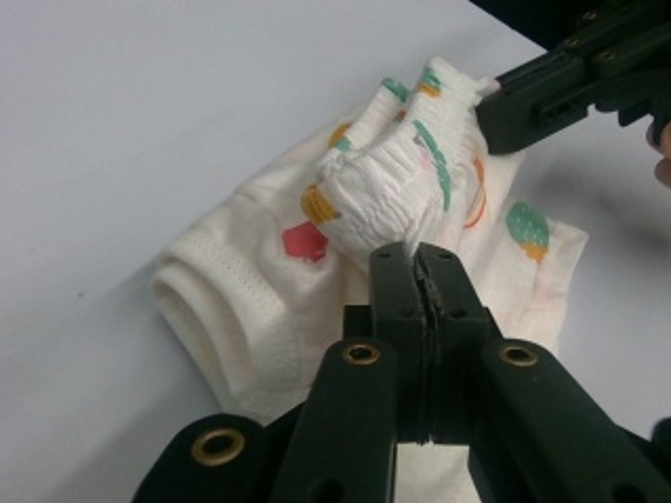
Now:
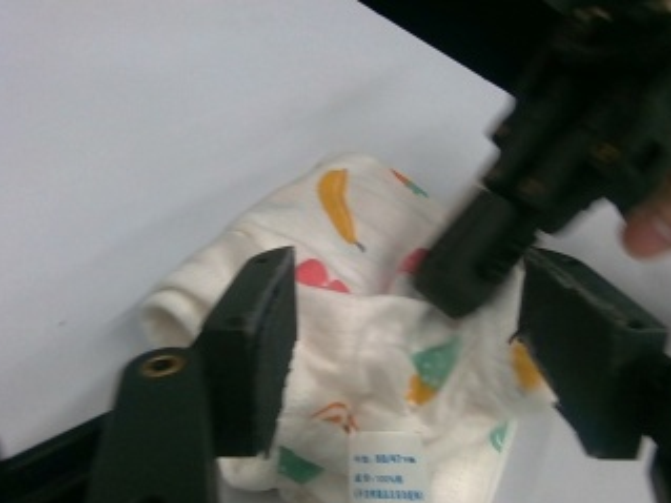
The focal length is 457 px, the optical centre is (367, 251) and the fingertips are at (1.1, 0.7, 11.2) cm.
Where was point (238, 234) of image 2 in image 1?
[244, 198]
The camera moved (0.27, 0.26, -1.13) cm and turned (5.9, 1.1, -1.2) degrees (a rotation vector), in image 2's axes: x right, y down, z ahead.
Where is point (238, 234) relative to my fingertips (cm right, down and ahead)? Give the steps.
In image 1: (244, 198)
Lens distortion: small
Without the rotation = (244, 198) rotated by (-5.9, -1.1, 1.2) degrees = (236, 242)
Disparity in y = 242 - 234 = 8 px, too small to triangulate
Estimated depth ≈ 14.6 cm
Right of the camera = (x - centre x) * depth / focal length = (238 - 367) * 14.6 / 457 = -4.1 cm
Down from the camera = (y - centre y) * depth / focal length = (234 - 251) * 14.6 / 457 = -0.5 cm
Offset = (right, down, depth) - fingertips = (-4.1, -0.5, 14.6) - (1.1, 0.7, 11.2) = (-5.2, -1.2, 3.4) cm
Between the fingers? no
